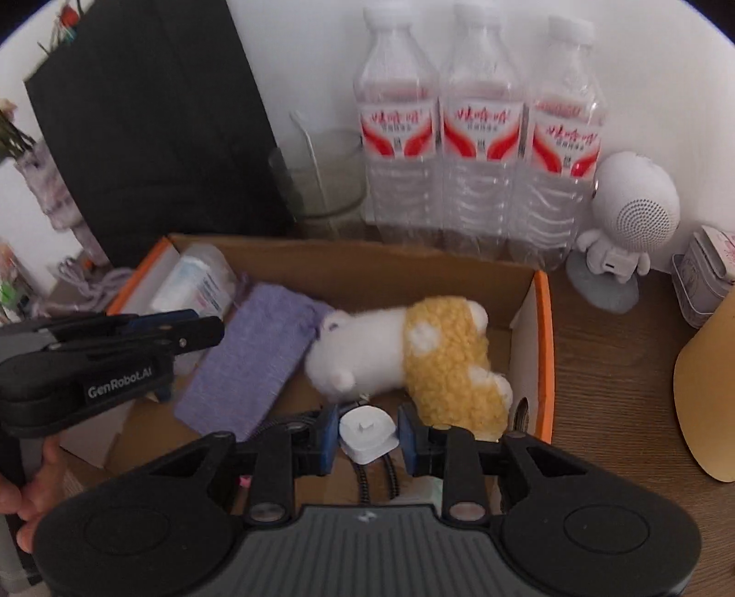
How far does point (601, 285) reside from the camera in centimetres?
26.1

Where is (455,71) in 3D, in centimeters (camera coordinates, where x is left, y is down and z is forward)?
(-5.7, -17.2, 17.6)

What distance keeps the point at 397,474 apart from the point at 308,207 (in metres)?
0.219

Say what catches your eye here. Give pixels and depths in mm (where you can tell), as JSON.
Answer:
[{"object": "yellow jug", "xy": [707, 390]}, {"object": "purple knitted pouch", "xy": [257, 354], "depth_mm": 259}, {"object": "white plug adapter", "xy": [368, 431], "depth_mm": 120}, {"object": "orange cardboard box", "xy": [544, 350], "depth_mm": 169}]

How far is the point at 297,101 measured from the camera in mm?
262

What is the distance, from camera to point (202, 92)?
0.650ft

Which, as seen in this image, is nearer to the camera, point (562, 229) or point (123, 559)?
point (123, 559)

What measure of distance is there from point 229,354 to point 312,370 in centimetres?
9.2

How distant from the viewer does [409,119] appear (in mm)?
204

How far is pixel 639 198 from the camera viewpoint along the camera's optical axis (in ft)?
0.577

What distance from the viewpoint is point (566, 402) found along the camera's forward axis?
21.8 centimetres

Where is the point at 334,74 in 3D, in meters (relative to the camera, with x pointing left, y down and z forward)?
(0.031, -0.218, 0.232)

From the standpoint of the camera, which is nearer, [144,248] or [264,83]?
[264,83]

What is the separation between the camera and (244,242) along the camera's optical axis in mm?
260

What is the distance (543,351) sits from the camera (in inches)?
6.63

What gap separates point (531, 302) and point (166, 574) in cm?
22.1

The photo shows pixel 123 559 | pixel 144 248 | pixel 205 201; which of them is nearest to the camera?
pixel 123 559

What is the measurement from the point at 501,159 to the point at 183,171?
24.0 centimetres
